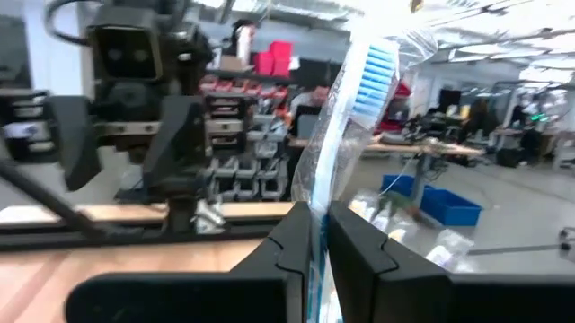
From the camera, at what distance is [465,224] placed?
2888mm

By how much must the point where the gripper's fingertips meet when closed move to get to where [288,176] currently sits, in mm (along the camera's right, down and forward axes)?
(-11, 91, 2281)

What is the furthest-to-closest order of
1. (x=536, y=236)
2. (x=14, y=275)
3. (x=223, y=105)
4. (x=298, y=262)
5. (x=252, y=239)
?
(x=536, y=236), (x=252, y=239), (x=14, y=275), (x=223, y=105), (x=298, y=262)

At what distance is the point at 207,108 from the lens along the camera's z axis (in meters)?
0.245

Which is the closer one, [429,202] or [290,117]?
[290,117]

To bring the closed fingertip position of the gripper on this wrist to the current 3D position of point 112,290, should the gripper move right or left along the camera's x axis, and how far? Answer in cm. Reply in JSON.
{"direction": "left", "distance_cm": 3.2}

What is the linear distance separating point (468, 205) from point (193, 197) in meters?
3.108

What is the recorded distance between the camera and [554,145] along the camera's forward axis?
16.917 feet

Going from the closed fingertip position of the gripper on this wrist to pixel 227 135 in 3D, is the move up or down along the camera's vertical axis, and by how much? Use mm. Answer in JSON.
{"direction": "up", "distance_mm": 43}

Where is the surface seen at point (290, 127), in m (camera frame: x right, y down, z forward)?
(0.014, -0.277, 2.291)

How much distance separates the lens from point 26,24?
3.819 meters

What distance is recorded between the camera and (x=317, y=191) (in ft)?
0.323

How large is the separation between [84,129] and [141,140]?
0.047 meters

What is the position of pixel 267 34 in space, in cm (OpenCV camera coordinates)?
(-35.6, -212.1, 477.7)

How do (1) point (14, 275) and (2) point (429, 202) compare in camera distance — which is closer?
(1) point (14, 275)

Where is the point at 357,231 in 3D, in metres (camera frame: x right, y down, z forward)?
(0.018, 0.019, 0.078)

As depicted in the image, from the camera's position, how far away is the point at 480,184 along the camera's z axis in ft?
14.371

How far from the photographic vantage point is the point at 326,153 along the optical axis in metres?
0.098

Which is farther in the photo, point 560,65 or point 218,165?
point 560,65

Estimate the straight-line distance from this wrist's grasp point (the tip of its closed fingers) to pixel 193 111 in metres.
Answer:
0.152

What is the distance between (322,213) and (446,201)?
3.493 m

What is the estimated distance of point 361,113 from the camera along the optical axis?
0.327ft

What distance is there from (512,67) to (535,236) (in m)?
3.558

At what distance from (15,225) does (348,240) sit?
0.658m

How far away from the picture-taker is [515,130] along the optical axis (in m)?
5.200

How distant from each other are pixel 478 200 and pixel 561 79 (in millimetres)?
3283

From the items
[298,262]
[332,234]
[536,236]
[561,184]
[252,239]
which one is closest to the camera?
[298,262]
